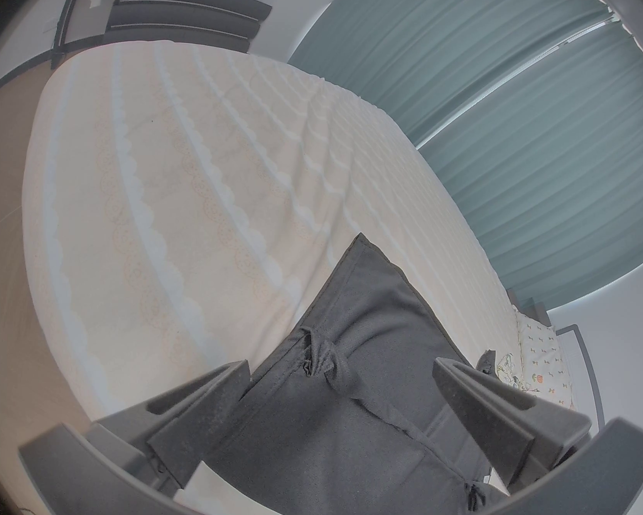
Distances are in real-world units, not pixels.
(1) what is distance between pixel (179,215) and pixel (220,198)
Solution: That's roughly 4.1 cm.
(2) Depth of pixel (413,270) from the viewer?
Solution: Maybe 32.2 cm.
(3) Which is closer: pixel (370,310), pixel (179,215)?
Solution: Pixel (179,215) sits closer.
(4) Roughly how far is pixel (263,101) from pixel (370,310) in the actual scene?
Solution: The distance is about 38.0 cm.
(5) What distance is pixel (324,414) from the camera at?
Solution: I'd say 12.9 cm.
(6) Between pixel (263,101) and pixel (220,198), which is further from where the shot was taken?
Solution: pixel (263,101)
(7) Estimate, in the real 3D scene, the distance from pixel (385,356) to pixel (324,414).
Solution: 9.6 cm
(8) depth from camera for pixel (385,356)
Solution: Pixel (385,356) sits about 19.5 cm away.
